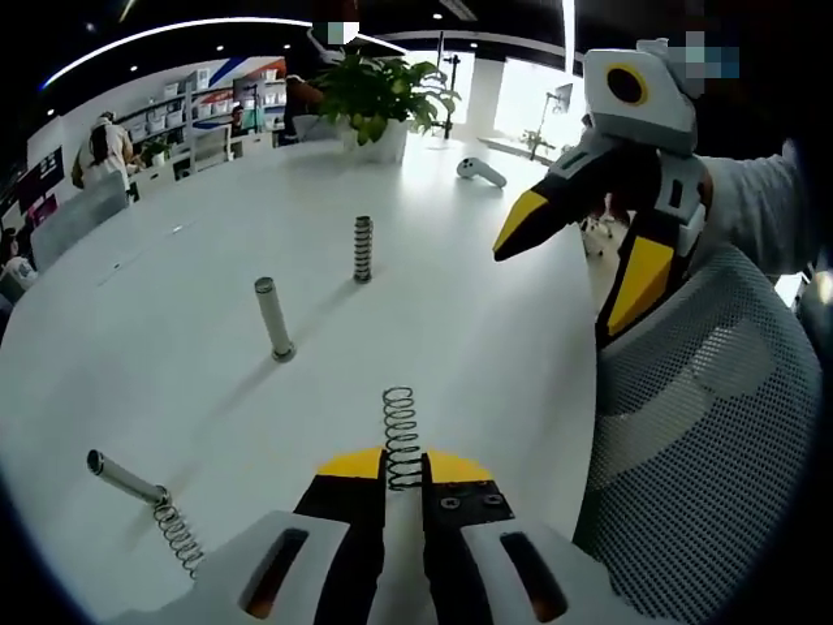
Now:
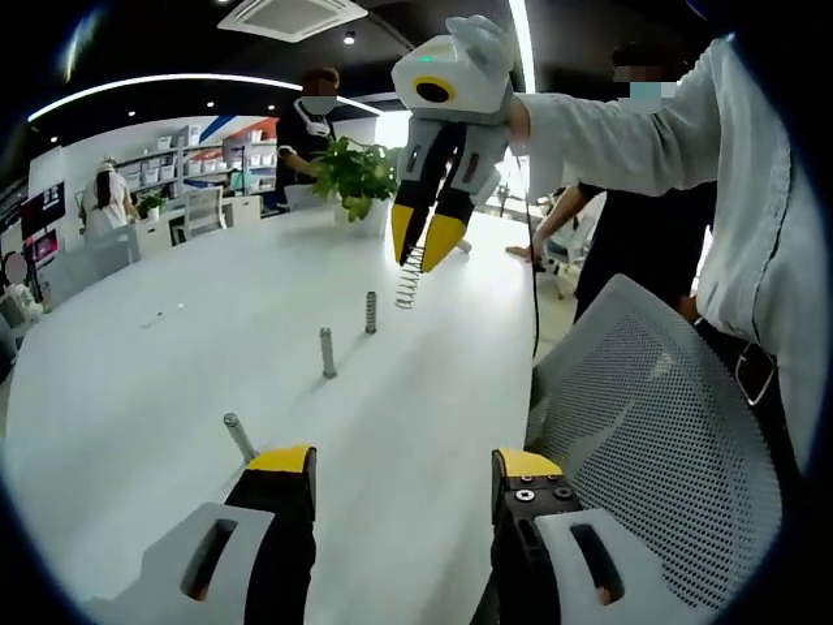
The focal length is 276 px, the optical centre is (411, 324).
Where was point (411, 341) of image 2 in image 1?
[424, 298]
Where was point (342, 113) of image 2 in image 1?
[364, 51]
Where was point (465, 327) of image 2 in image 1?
[504, 281]
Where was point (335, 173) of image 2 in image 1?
[343, 91]
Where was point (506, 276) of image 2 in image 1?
hidden
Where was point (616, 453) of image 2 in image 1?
[704, 534]
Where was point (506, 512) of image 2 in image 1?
on the gripper
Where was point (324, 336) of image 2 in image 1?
[265, 293]
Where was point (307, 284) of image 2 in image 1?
[292, 213]
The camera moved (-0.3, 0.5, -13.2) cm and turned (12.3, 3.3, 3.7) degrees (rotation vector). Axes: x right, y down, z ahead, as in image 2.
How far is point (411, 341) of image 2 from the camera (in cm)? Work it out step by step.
In image 1: (424, 298)
Lens distortion: small
Without the rotation = (424, 298) rotated by (-12.3, -3.3, -3.7) degrees = (408, 357)
Disparity in y = 357 - 341 = 16 px
Pixels from centre = 357 - 324 = 33 px
Depth = (focal length * move down - pixels from centre * move ahead) / disparity = (276 * 0.5 - 33 * (-13.2)) / 16 = (138 - (-435.6)) / 16 = 573.6 / 16 = 35.9 cm
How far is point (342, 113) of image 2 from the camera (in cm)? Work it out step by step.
In image 1: (364, 51)
Lens distortion: too large to triangulate
Estimated depth: about 438.4 cm
